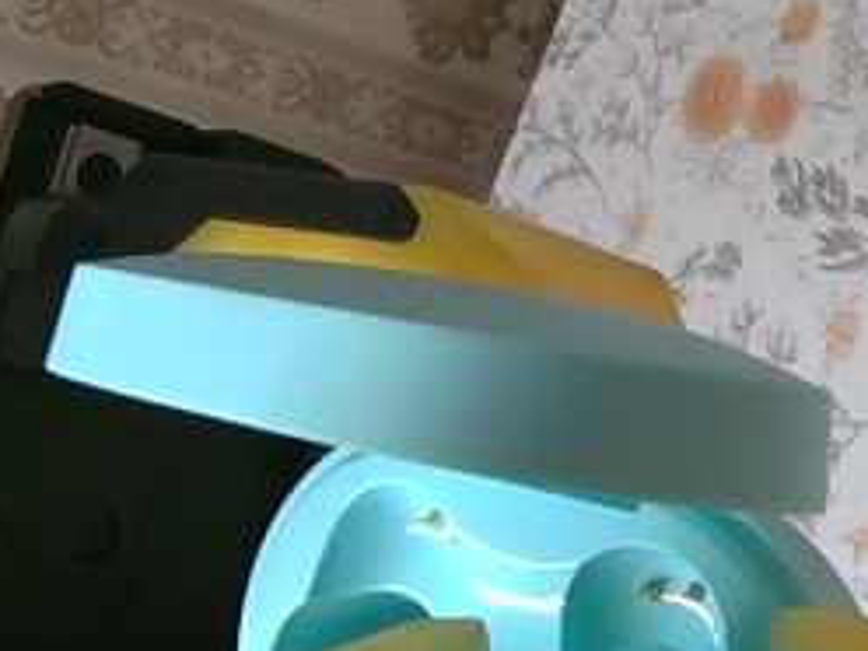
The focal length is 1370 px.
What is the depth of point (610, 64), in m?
0.674
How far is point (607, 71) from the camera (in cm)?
67.5
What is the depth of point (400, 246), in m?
0.137
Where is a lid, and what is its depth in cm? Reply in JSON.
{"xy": [456, 376], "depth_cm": 8.1}
